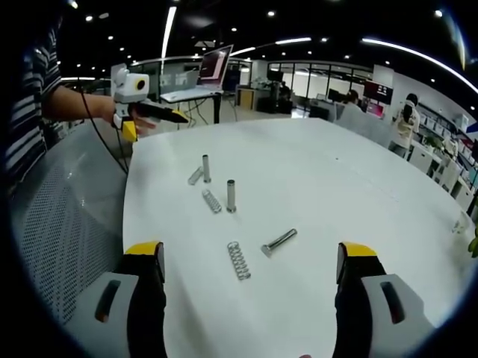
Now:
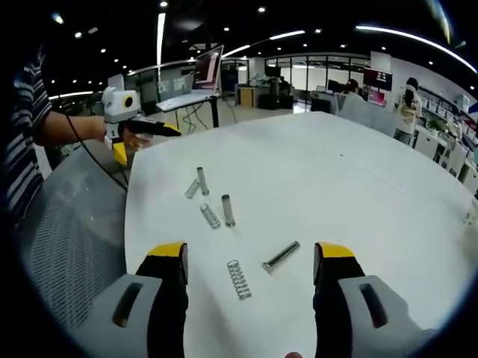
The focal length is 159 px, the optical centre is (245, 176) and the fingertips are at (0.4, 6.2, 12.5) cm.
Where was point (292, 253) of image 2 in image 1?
[289, 239]
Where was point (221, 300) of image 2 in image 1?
[221, 280]
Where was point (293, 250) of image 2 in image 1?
[290, 237]
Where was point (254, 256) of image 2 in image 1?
[253, 240]
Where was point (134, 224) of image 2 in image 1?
[134, 207]
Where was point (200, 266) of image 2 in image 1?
[200, 247]
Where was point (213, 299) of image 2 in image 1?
[214, 278]
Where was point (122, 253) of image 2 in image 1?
[120, 235]
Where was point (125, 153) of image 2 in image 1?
[135, 134]
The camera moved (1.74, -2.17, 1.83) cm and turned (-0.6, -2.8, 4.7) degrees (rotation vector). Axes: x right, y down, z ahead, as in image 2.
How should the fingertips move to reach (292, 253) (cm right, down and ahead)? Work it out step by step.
In image 1: (289, 239)
Lens distortion: too large to triangulate
Depth by eye ≈ 19.3 cm
Right of the camera ≈ 6.5 cm
Down from the camera ≈ 10.6 cm
From the fingertips = (right, down, depth) − fingertips = (6.5, 10.6, 19.3) − (0.4, 6.2, 12.5) = (6.1, 4.4, 6.8) cm
Between the fingers? no
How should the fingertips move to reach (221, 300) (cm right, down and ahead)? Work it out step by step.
In image 1: (221, 280)
Lens distortion: too large to triangulate
Depth by eye ≈ 14.3 cm
Right of the camera ≈ -2.8 cm
Down from the camera ≈ 14.7 cm
From the fingertips = (right, down, depth) − fingertips = (-2.8, 14.7, 14.3) − (0.4, 6.2, 12.5) = (-3.2, 8.5, 1.8) cm
Between the fingers? no
